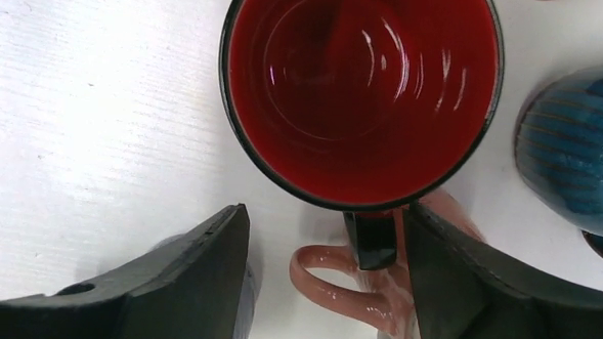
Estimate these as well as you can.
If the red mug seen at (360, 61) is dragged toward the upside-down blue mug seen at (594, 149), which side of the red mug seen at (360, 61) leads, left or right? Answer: Right.
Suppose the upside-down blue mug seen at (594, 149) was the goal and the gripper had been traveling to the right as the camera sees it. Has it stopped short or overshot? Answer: Stopped short.
